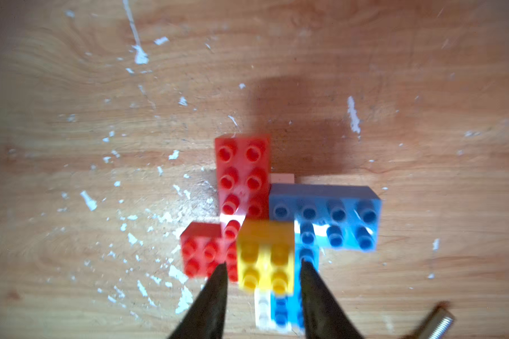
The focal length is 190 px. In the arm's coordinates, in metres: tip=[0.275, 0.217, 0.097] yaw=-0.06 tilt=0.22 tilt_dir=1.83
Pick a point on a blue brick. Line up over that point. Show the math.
Blue brick: pixel (334, 214)
Going straight down, the gripper lands at: (265, 272)
Gap right in the picture ≈ 0.038 m
Gap up in the picture ≈ 0.020 m
Picture right, in the arm's axes = (cos(yaw), sin(yaw)) = (cos(-0.06), sin(-0.06)) = (0.998, -0.060)
Picture up, in the arm's axes = (-sin(yaw), cos(yaw)) = (0.060, 0.998)
Move = gap right · picture right + gap up · picture up = 0.038 · (0.998, -0.060) + 0.020 · (0.060, 0.998) = (0.039, 0.018) m
Target = tip + move = (0.275, 0.217) + (0.039, 0.018) = (0.314, 0.235) m
Length of the move = √(0.039² + 0.018²) = 0.043 m
Lined up before the move (within 0.02 m)? 0.043 ≥ 0.02, so no
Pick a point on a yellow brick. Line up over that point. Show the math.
Yellow brick: pixel (264, 241)
Going straight down, the gripper lands at: (265, 272)
Gap right in the picture ≈ -0.001 m
Gap up in the picture ≈ 0.014 m
Picture right, in the arm's axes = (cos(yaw), sin(yaw)) = (cos(-0.06), sin(-0.06)) = (0.998, -0.060)
Picture up, in the arm's axes = (-sin(yaw), cos(yaw)) = (0.060, 0.998)
Move = gap right · picture right + gap up · picture up = -0.001 · (0.998, -0.060) + 0.014 · (0.060, 0.998) = (0.000, 0.014) m
Target = tip + move = (0.275, 0.217) + (0.000, 0.014) = (0.275, 0.231) m
Length of the move = √(0.000² + 0.014²) = 0.014 m
Lined up before the move (within 0.02 m)? 0.014 < 0.02, so yes
